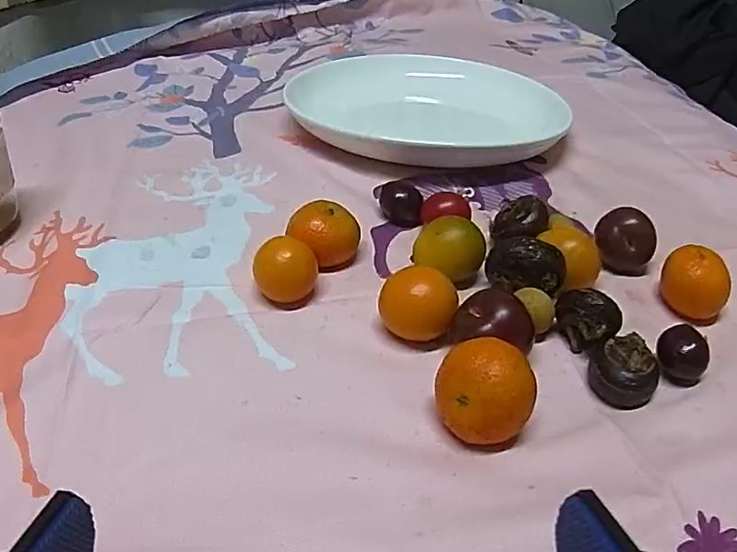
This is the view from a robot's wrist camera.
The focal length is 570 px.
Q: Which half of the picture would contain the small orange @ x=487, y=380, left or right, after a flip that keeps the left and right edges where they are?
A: Right.
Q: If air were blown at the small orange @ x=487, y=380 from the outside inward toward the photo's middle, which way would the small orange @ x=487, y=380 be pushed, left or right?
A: Left.
